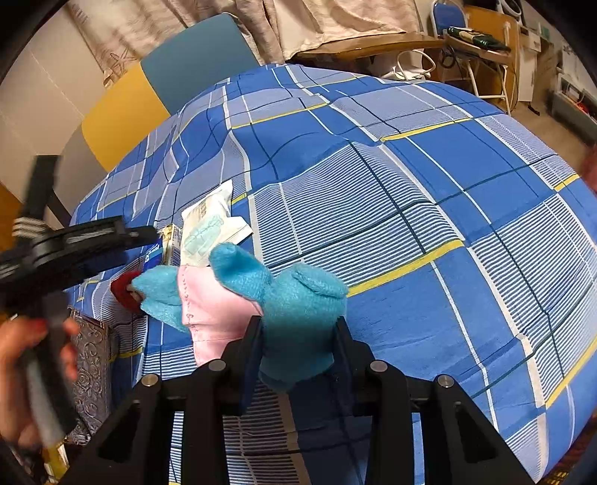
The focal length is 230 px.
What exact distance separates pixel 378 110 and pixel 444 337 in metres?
0.307

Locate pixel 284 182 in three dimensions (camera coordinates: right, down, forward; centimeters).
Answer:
(-1.4, -9.0, 25.1)

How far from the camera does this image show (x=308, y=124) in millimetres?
286

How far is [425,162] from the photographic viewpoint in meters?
0.197

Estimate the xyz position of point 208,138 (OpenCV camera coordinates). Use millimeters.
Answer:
(-165, -230, 362)

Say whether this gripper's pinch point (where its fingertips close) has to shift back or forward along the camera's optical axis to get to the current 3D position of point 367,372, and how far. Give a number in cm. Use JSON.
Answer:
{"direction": "back", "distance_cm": 5.8}

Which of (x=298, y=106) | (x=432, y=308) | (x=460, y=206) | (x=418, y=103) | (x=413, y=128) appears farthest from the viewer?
(x=298, y=106)

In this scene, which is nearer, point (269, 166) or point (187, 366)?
point (187, 366)

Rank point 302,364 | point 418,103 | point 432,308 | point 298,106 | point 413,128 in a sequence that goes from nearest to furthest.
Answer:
point 302,364 < point 432,308 < point 413,128 < point 418,103 < point 298,106

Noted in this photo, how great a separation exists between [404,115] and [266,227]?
24.9 centimetres

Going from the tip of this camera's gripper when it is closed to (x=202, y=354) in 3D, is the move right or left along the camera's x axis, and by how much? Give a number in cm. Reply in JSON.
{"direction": "left", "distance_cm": 5.7}

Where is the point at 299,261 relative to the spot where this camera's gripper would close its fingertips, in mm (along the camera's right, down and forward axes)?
(1, -36, 65)

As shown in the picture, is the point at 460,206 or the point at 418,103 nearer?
the point at 460,206

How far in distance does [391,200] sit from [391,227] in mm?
29

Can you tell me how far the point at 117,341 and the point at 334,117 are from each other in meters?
0.442

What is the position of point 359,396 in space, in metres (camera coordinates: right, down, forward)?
(0.020, 0.044, 0.064)

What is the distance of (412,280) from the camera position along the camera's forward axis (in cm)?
15.1

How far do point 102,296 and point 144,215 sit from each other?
17.3 centimetres

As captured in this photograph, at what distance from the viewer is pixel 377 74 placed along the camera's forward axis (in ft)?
1.931

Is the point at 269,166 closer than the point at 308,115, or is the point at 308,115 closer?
the point at 269,166

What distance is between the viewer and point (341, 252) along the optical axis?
7.27 inches

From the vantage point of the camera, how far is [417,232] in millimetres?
165

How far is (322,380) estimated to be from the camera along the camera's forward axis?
0.140m

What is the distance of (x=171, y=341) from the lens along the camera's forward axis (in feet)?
0.663

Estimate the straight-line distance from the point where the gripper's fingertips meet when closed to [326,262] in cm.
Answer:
7.0

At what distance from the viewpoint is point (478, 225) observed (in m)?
0.148

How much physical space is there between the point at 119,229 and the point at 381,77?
0.881m
